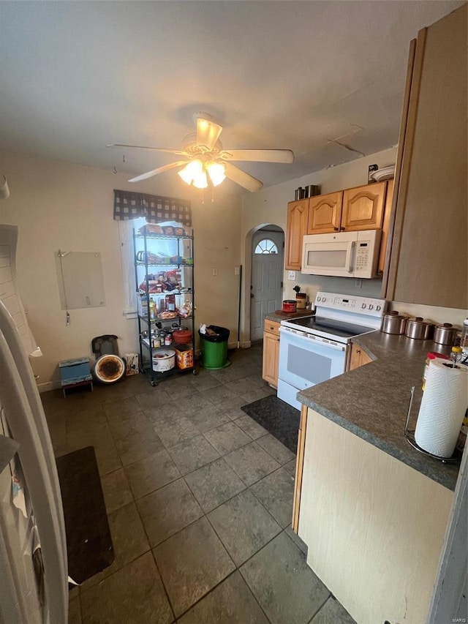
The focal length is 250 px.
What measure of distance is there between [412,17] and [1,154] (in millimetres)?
3297

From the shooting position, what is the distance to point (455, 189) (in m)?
0.64

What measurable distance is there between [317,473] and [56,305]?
121 inches

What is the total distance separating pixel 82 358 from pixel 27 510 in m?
2.85

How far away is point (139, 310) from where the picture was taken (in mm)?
3355

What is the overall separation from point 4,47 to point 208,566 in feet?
9.26

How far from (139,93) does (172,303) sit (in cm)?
229

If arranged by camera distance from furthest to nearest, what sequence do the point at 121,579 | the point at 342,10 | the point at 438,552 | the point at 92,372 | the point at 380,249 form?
1. the point at 92,372
2. the point at 380,249
3. the point at 121,579
4. the point at 342,10
5. the point at 438,552

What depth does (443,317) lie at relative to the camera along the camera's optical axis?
2125mm

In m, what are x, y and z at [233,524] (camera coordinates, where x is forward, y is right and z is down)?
(1.50, 0.00, 1.29)

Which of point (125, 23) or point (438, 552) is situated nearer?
point (438, 552)

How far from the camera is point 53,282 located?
2801mm

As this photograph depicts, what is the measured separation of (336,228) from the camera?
2447mm

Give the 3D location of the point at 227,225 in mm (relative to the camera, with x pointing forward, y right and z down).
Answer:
(3910, -110, -1364)

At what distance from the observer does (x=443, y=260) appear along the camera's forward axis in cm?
68

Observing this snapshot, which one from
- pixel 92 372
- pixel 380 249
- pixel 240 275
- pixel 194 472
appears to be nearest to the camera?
pixel 194 472

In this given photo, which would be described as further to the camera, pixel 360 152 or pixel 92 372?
pixel 92 372

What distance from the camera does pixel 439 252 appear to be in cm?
68

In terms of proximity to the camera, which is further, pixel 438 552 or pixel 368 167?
pixel 368 167

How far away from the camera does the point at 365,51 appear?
1.23m

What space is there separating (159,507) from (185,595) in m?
0.49

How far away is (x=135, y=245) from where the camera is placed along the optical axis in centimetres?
320

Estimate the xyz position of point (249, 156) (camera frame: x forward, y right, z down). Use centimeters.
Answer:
(171, 11, -108)
